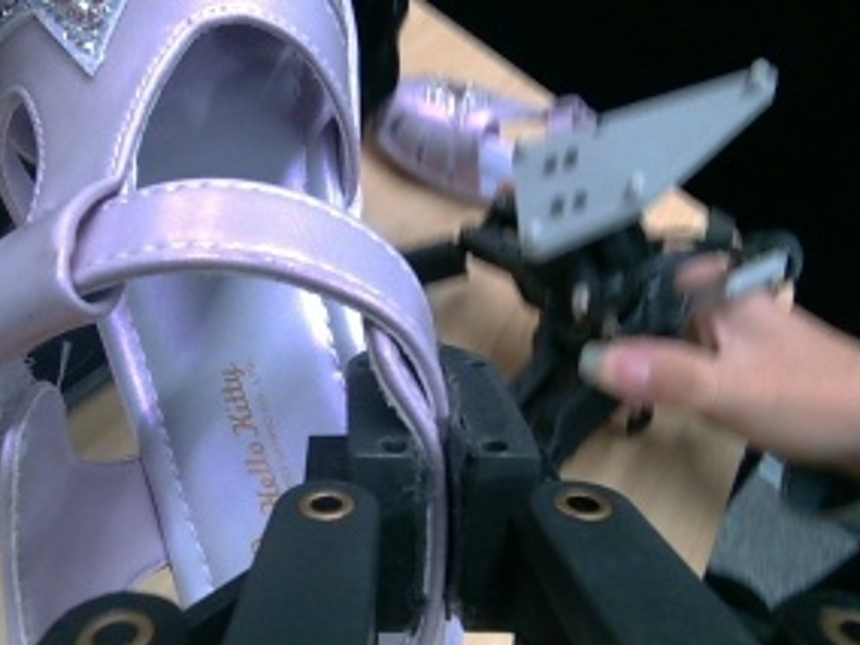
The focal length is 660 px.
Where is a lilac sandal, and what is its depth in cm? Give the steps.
Location: (443, 116)
Edge pixels: (472, 201), (489, 93)
Size in the image = √((489 − 472)² + (201 − 93)²) = 109 px
True size ≈ 6.3 cm
Distance = focal length × true size / size in the image = 660 × 6.3 / 109 = 38.1 cm
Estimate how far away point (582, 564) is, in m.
0.062
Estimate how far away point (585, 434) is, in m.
0.263
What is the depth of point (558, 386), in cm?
25.8
